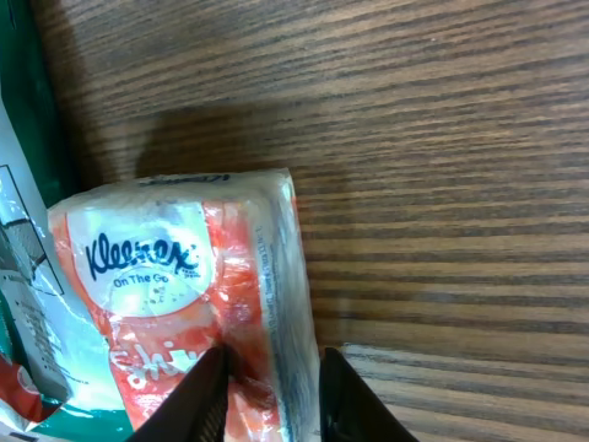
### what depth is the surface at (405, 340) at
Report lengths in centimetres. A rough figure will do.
~10 centimetres

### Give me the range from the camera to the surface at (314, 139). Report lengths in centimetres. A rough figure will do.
~9 centimetres

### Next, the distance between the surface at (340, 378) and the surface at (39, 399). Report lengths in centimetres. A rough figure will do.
~13 centimetres

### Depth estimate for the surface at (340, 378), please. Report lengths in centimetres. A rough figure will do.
~8 centimetres

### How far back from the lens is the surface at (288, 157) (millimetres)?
~91 millimetres

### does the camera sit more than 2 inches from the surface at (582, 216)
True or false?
True

